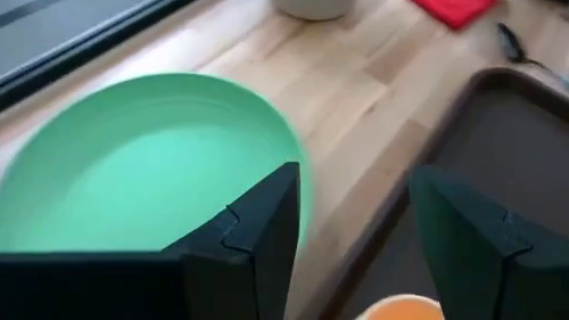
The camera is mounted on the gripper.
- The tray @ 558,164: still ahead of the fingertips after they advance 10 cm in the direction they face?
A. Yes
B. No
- A. Yes
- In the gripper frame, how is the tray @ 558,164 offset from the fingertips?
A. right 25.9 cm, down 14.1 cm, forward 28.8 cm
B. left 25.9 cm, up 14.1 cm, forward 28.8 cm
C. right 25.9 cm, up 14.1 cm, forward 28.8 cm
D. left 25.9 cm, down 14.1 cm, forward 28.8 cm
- A. right 25.9 cm, down 14.1 cm, forward 28.8 cm
